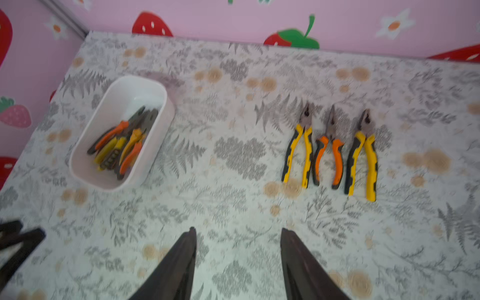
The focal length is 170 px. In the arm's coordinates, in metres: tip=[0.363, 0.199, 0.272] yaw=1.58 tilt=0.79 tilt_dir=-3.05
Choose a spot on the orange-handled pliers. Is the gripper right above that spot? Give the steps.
Orange-handled pliers: pixel (330, 132)
Where the gripper would land: (247, 218)
Error right in the picture ≈ 0.181 m
Error up in the picture ≈ 0.163 m
Picture right, in the arm's axes = (cos(yaw), sin(yaw)) = (cos(1.58), sin(1.58)) = (-0.009, 1.000)
Picture up, in the arm's axes = (-sin(yaw), cos(yaw)) = (-1.000, -0.009)
Move = error right × picture right + error up × picture up = 0.181 × (-0.009, 1.000) + 0.163 × (-1.000, -0.009) = (-0.165, 0.180) m
Goal = tip + move = (0.363, 0.199) + (-0.165, 0.180) = (0.198, 0.379) m
Distance to move = √((-0.165)² + 0.180²) = 0.244 m
Lined up (within 0.02 m)? 0.244 ≥ 0.02, so no
